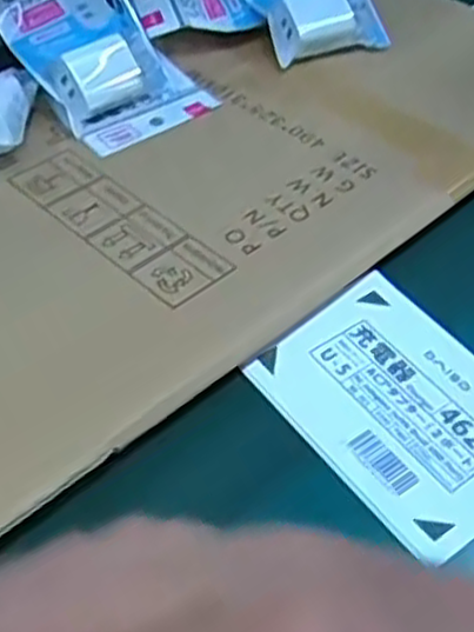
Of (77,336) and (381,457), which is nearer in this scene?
(381,457)

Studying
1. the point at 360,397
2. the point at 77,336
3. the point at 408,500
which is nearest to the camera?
the point at 408,500

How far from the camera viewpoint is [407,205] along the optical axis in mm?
498

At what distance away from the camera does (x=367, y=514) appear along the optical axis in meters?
0.38

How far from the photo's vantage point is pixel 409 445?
0.41 m

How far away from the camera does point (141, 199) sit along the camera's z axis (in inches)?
19.39

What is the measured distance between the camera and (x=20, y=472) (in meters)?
0.50

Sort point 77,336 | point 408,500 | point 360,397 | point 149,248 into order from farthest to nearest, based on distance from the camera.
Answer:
point 77,336 → point 149,248 → point 360,397 → point 408,500

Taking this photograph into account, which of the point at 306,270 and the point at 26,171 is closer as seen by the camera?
the point at 306,270

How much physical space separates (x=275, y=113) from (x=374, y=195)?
10.3cm

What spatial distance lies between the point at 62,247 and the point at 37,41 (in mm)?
133

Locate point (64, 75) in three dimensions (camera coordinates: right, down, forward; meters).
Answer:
(-0.110, -0.152, 0.537)

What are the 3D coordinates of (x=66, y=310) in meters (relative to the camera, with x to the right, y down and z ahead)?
(-0.105, -0.004, 0.516)

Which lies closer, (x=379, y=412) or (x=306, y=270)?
(x=379, y=412)

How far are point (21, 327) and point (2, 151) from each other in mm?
107

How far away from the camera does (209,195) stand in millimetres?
494

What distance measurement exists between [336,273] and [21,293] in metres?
0.19

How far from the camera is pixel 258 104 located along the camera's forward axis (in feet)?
1.87

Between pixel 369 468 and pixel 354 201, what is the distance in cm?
17.7

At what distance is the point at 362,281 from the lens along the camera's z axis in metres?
0.47

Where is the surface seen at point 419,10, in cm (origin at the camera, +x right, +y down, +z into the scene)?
(14.9, -25.0, 69.4)

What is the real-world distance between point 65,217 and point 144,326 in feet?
0.27

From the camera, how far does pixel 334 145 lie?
0.54 metres
